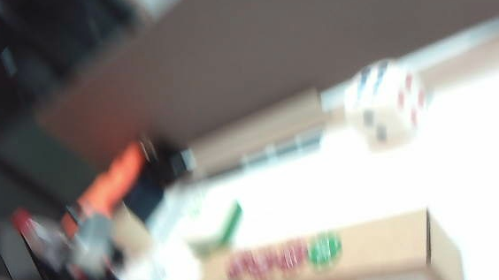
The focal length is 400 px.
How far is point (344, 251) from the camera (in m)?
0.389
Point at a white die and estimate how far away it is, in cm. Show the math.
Location: (384, 96)
Opposite edges: (360, 130), (413, 72)
Size in the image = sqrt((413 - 360)**2 + (130 - 72)**2) = 79 px
True size ~ 10.5 cm
Distance from the camera = focal length * true size / size in the image = 400 * 10.5 / 79 = 53.2 cm
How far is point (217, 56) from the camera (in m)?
0.759
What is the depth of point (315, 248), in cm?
41.7
